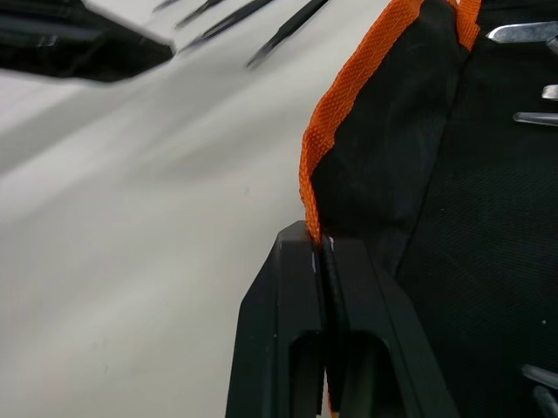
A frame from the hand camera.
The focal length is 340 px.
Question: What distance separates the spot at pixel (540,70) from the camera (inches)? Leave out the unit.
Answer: 5.8

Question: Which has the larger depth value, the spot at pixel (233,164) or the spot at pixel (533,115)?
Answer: spot at pixel (233,164)

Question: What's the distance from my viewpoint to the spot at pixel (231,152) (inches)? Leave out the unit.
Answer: 7.6

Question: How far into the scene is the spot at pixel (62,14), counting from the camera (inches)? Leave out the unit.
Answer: 4.3

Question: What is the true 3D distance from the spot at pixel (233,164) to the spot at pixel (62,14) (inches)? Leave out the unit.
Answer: 3.8

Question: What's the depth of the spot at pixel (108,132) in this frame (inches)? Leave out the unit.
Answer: 9.9

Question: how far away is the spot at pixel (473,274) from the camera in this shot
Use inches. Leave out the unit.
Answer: 4.3

